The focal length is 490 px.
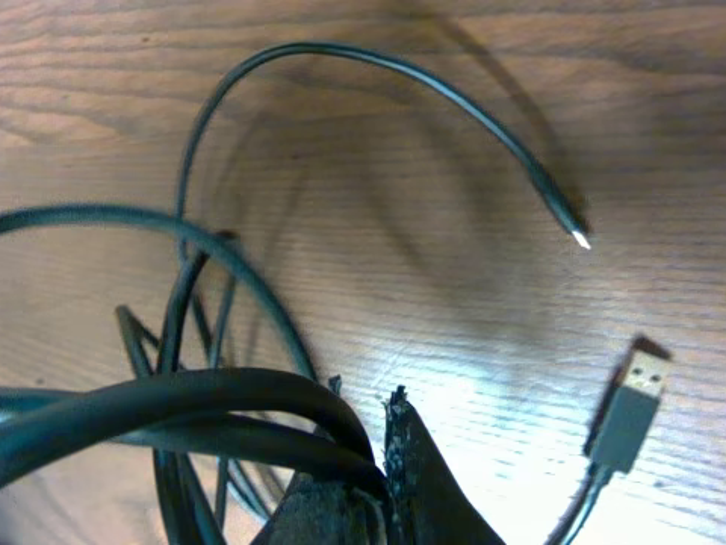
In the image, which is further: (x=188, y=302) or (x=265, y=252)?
(x=188, y=302)

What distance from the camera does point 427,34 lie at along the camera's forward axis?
0.632 ft

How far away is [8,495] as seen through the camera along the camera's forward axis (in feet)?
1.13

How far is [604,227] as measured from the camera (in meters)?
0.17

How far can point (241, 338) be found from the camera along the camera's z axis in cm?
24.1

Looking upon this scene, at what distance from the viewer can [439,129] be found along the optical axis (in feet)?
0.63

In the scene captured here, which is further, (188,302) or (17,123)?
(17,123)

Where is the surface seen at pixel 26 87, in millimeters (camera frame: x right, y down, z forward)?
(-223, -123, 319)

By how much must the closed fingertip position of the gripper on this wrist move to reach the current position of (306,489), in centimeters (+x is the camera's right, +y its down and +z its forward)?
(-0.6, -0.4, -2.7)

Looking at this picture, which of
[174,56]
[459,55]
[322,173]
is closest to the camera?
[459,55]

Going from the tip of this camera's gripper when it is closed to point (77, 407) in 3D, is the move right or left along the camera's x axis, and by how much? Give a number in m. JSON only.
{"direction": "left", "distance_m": 0.035}

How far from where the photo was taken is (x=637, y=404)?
16.3 cm

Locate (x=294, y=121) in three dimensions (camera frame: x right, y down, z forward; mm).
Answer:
(-31, -68, 223)

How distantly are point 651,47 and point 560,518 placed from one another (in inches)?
6.45

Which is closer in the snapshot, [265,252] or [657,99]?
[657,99]

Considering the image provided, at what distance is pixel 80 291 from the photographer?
299mm

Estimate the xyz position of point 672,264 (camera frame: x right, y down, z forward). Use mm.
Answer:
(100, -3, 158)

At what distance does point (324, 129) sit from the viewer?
215mm

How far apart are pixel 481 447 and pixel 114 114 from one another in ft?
0.86

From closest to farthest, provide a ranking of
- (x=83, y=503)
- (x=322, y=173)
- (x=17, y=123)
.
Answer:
(x=322, y=173) < (x=83, y=503) < (x=17, y=123)

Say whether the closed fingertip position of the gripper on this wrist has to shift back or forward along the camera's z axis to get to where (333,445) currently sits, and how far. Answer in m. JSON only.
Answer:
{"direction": "back", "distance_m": 0.018}

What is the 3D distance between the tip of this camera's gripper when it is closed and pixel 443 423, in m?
0.11

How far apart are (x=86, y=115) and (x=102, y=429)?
28.7 cm

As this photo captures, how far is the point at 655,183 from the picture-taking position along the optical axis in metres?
0.16

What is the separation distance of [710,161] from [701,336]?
5.5cm

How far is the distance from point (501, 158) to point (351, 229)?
68 millimetres
